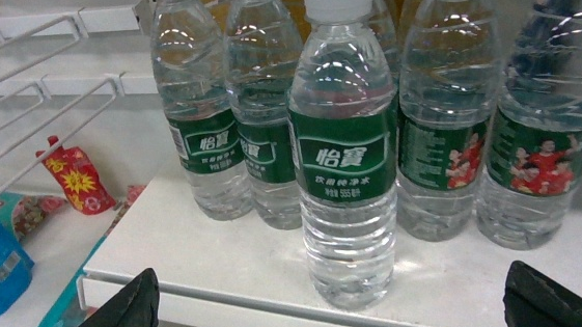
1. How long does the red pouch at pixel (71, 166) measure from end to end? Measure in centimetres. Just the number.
14.9
